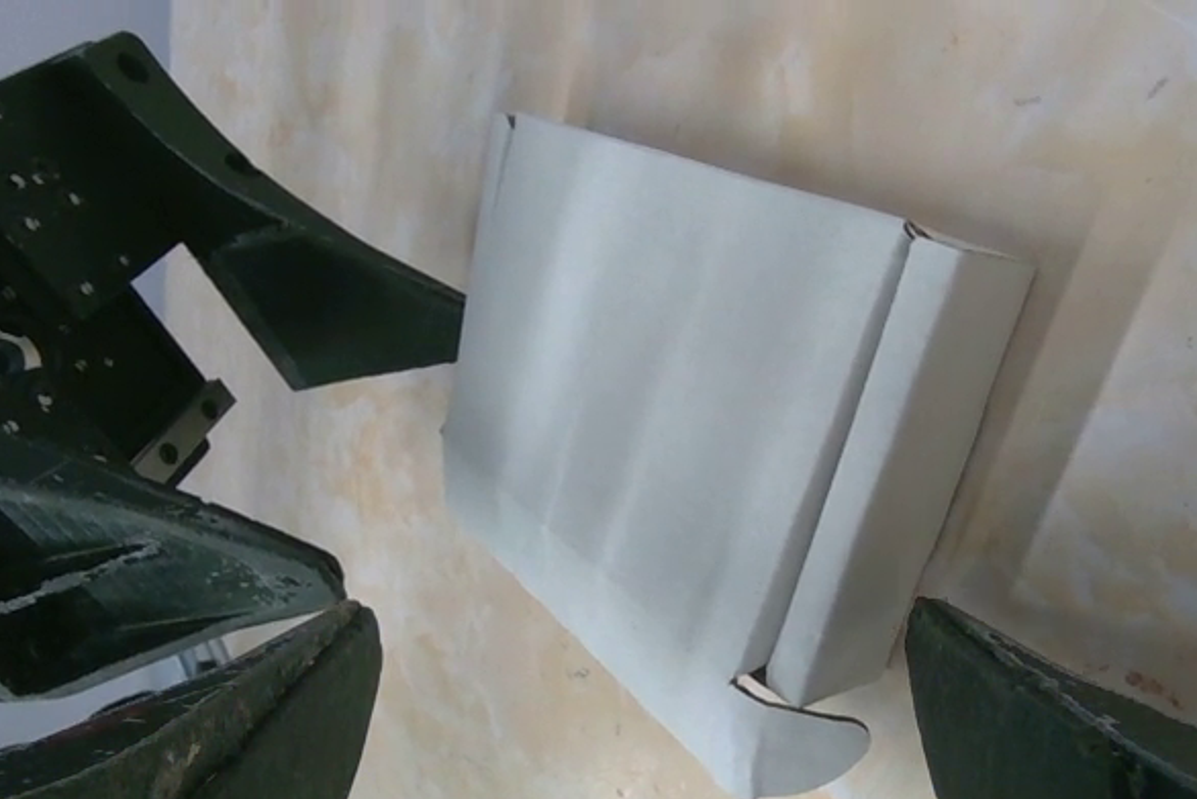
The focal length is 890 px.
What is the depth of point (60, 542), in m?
0.17
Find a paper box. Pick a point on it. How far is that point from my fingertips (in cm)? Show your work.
Where the fingertips would meet: pixel (642, 618), depth ≈ 14.9 cm
Paper box: pixel (734, 342), depth ≈ 15.0 cm
Ahead = object depth − fingertip depth = 15.0 − 14.9 = 0.1 cm
Right of the fingertips ≈ 1.5 cm
Down from the fingertips ≈ -4.7 cm
Straight-line distance = √(ahead² + right² + down²) = √(0.1² + 1.5² + (-4.7)²) = 4.9 cm
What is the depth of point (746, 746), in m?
0.15
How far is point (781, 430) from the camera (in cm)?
14.3
